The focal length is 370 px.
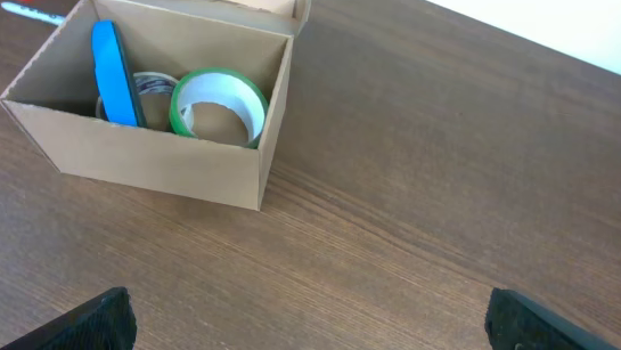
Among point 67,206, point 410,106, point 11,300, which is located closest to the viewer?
point 11,300

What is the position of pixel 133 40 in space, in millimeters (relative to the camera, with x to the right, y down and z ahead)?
(-177, -135, 368)

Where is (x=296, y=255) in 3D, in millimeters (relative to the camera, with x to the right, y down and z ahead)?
(-12, 74, 341)

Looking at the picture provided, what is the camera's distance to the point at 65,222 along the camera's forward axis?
1.070 feet

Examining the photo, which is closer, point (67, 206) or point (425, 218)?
point (67, 206)

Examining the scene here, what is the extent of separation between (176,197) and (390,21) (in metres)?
0.40

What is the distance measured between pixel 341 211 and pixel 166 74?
23.3 cm

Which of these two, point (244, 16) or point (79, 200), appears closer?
point (79, 200)

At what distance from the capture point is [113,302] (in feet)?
0.28

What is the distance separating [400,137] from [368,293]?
7.36 inches

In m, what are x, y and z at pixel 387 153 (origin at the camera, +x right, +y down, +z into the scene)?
(0.088, -0.024, 0.416)

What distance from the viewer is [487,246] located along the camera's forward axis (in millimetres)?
373

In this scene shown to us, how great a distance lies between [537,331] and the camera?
0.246ft

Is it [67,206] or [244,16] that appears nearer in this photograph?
[67,206]

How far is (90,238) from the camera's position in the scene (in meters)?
0.32

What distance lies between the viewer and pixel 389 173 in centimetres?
40.2

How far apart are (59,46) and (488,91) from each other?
0.49 metres

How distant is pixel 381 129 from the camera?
43.3 cm

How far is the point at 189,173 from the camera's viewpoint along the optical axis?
31.4 cm

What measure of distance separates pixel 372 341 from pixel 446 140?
246 millimetres

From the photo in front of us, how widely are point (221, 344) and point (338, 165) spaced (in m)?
0.20

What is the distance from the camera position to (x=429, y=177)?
407 mm

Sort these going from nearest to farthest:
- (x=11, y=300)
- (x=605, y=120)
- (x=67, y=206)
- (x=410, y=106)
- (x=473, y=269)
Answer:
(x=11, y=300)
(x=67, y=206)
(x=473, y=269)
(x=410, y=106)
(x=605, y=120)
